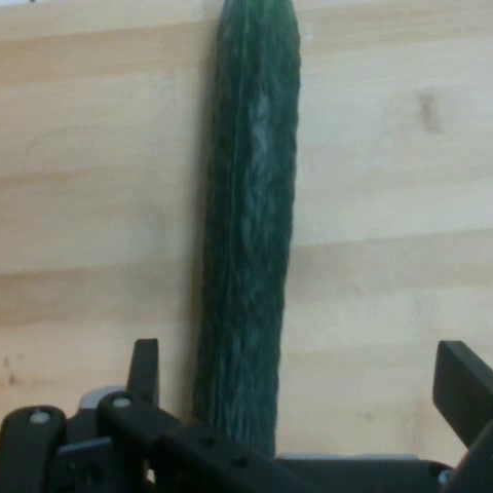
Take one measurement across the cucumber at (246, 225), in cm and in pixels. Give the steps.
Actual size ≈ 3.7 cm
Endpoints: (206, 223), (291, 228)
Apparent size = √((291 − 206)² + (228 − 223)²) = 85 px
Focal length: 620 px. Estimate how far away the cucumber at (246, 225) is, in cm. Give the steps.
Depth = focal length × actual size / apparent size = 620 × 3.7 / 85 = 27.0 cm
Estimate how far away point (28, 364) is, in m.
0.285
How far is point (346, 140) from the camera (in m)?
0.301
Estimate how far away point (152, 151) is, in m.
0.304
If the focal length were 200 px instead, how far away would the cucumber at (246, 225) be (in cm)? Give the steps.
Depth = focal length × actual size / apparent size = 200 × 3.7 / 85 = 8.7 cm
